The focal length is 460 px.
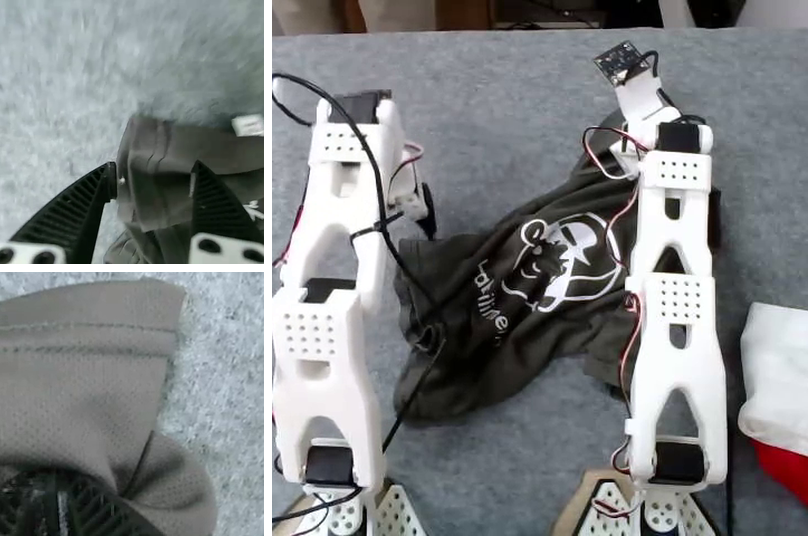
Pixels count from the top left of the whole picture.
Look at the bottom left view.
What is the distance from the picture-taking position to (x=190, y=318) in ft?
0.489

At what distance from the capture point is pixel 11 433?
0.116m

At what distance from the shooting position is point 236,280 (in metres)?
0.154

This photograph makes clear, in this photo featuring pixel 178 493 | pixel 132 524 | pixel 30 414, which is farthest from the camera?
pixel 178 493

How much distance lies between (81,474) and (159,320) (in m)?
0.053

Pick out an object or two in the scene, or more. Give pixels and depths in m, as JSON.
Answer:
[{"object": "dark shirt", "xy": [2, 393], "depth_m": 0.119}]

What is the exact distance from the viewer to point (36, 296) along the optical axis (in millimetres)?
130

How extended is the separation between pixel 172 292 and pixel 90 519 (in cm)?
7.4

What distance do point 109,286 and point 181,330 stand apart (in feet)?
0.086

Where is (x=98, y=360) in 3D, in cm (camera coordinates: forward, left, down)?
(13.0, 0.9, -1.2)

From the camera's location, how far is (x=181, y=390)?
0.148 m

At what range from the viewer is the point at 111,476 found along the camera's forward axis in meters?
0.132

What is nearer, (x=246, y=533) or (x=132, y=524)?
(x=132, y=524)

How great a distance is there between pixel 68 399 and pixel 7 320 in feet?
0.096

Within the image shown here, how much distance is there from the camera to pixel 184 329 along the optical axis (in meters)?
0.148

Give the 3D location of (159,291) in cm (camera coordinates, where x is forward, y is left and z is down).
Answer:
(14.1, -0.8, -3.3)

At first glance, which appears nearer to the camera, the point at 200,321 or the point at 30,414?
the point at 30,414

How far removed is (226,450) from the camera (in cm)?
15.4
